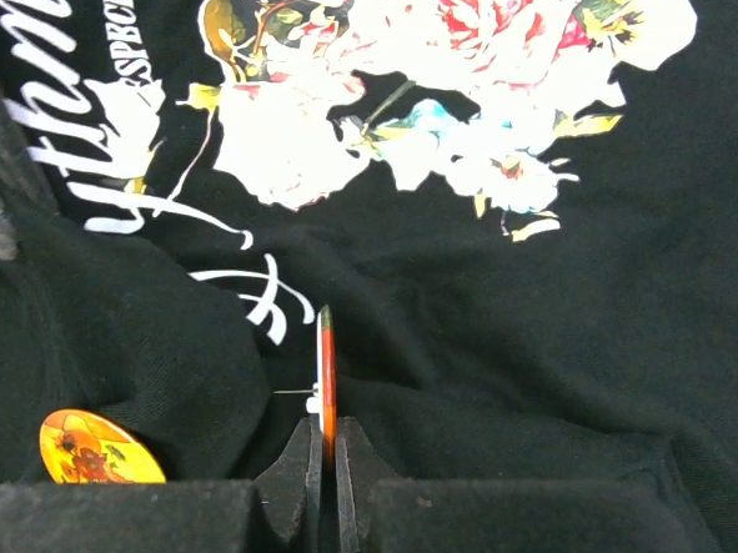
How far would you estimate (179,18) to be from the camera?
0.20 metres

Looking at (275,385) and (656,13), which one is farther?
(656,13)

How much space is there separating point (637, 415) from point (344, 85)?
0.463ft

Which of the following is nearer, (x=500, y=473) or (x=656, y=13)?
(x=500, y=473)

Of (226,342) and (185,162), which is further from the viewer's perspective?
(185,162)

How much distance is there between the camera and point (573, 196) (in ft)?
0.58

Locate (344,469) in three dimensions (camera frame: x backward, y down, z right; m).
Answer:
(-0.095, 0.034, -0.005)

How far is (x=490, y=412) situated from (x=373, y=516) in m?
0.12

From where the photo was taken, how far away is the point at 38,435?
17.5 centimetres

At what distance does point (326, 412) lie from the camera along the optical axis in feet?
0.41

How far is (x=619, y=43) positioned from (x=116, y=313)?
181mm

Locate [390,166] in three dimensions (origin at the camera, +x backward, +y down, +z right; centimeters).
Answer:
(-18.5, -3.7, 0.7)

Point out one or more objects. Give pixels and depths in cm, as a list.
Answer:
- thin round brooch (327,360): 13.0 cm

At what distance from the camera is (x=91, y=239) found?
147 mm

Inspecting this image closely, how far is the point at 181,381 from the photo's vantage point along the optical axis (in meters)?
0.14

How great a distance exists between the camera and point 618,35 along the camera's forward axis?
0.612 ft

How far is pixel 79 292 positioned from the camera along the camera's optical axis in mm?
146

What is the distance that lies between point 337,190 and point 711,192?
0.381 feet
